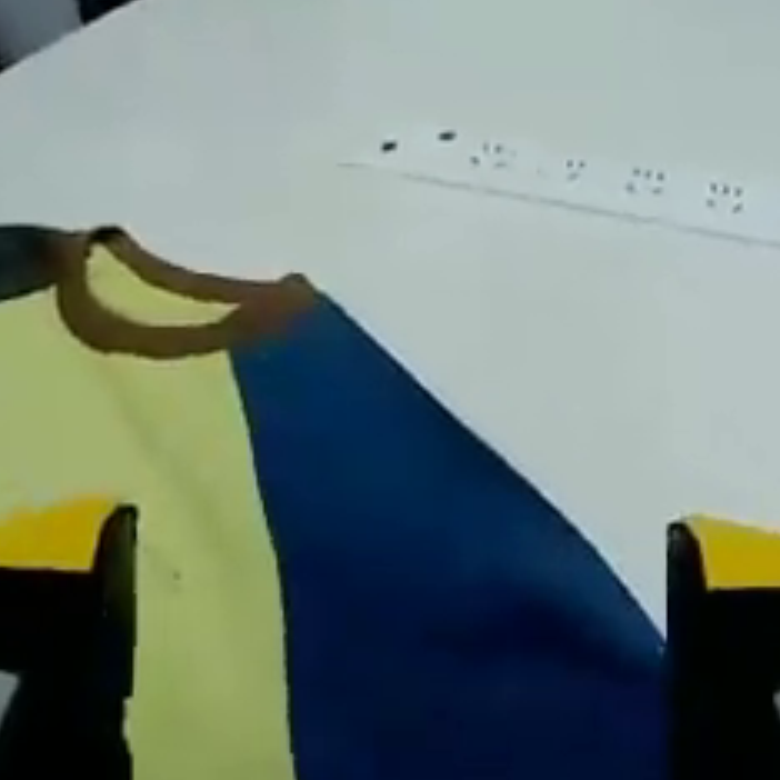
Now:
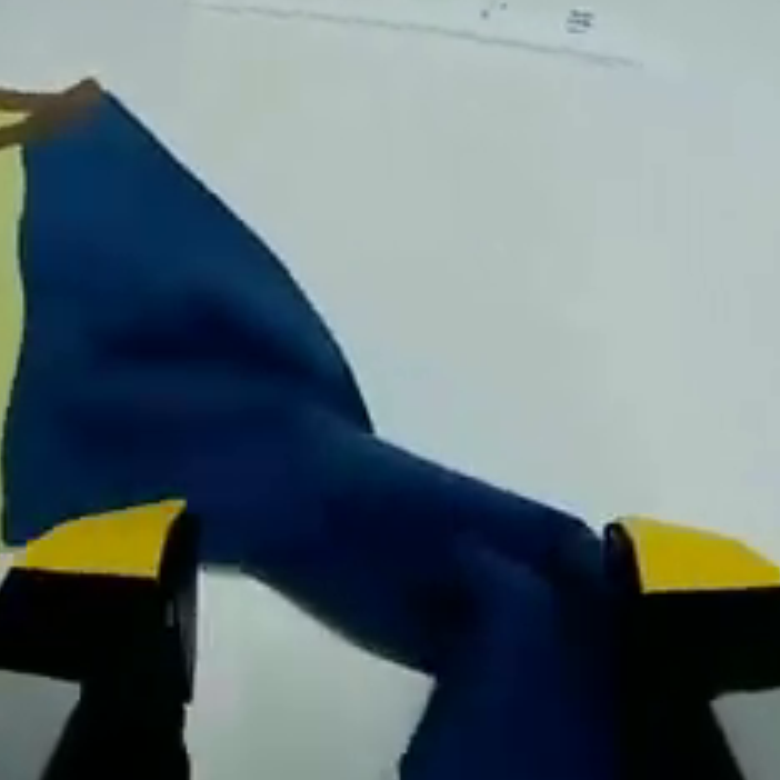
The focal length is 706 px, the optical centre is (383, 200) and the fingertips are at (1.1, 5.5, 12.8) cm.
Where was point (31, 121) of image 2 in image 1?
[234, 320]
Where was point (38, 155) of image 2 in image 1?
[251, 367]
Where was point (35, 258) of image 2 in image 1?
[280, 514]
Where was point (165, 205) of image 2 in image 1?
[431, 456]
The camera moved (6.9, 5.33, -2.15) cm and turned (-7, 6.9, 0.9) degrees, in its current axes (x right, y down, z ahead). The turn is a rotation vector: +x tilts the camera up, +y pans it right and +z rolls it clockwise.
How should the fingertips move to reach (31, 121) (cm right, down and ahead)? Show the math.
In image 1: (234, 320)
Lens distortion: too large to triangulate
Depth by eye ≈ 29.6 cm
Right of the camera ≈ -16.3 cm
Down from the camera ≈ -3.6 cm
Offset = (right, down, depth) - fingertips = (-16.3, -3.6, 29.6) - (1.1, 5.5, 12.8) = (-17.4, -9.1, 16.8) cm
Is that point where the fingertips would close? no
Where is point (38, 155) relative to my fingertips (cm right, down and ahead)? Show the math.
In image 1: (251, 367)
Lens distortion: too large to triangulate
Depth by eye ≈ 27.7 cm
Right of the camera ≈ -14.8 cm
Down from the camera ≈ -1.9 cm
Offset = (right, down, depth) - fingertips = (-14.8, -1.9, 27.7) - (1.1, 5.5, 12.8) = (-15.9, -7.4, 14.9) cm
Is that point where the fingertips would close? no
